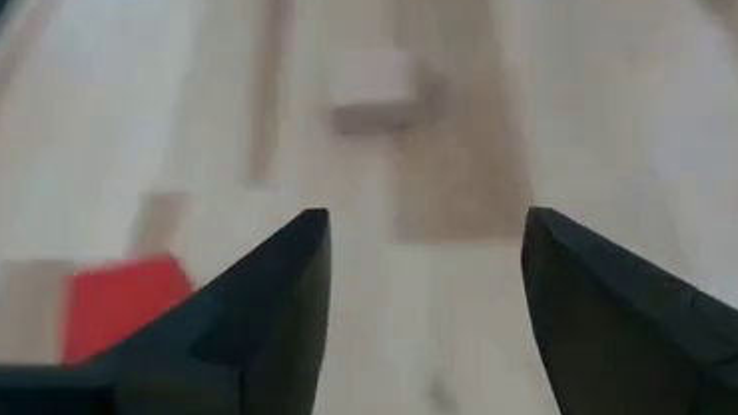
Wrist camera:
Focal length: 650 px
Side of the red cube near column 124, row 308 with respect to the end effector: left or right?
left

How far above or below the gripper's pointing line does the red cube near column 124, row 308 sit in the in-hand camera?
down by 4.9 centimeters

How far must you still advance to be level with the red cube near column 124, row 308?
4.8 centimeters

